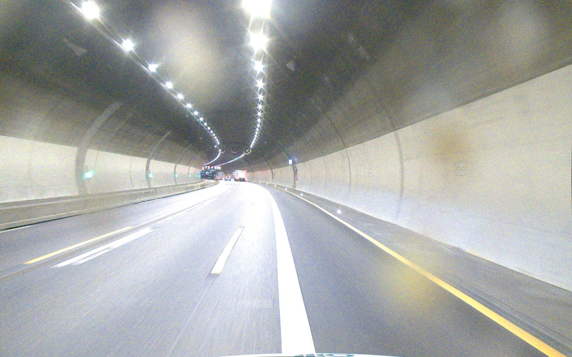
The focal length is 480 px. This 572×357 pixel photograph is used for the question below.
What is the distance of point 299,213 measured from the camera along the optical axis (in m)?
20.3

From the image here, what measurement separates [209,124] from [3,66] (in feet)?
139

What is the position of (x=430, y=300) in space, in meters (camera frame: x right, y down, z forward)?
(1.80, 1.53, 6.18)

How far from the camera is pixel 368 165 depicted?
21513 mm

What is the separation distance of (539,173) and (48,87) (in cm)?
2212

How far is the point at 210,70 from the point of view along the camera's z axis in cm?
3126

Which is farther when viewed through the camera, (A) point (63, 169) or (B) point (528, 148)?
(A) point (63, 169)

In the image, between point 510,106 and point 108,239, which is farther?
point 108,239

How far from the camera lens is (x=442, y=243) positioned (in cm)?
1094

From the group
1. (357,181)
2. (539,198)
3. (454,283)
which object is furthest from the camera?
(357,181)

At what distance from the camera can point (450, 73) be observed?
10.3m

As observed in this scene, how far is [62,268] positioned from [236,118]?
164 ft

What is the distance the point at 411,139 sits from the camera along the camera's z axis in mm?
14690

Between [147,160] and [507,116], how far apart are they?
1824 inches

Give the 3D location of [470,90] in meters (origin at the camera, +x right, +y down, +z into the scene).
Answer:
(3.66, -1.65, 9.79)

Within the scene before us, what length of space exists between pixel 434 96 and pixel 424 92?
1.56 feet

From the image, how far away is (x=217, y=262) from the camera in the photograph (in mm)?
8566

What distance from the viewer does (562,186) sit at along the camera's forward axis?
7236mm

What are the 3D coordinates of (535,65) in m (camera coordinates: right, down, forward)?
(3.78, -1.61, 7.42)

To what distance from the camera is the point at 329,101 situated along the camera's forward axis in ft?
76.4

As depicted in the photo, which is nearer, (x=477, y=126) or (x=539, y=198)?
(x=539, y=198)

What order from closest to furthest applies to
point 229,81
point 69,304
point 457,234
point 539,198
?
point 69,304
point 539,198
point 457,234
point 229,81

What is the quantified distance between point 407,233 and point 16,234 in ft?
33.8
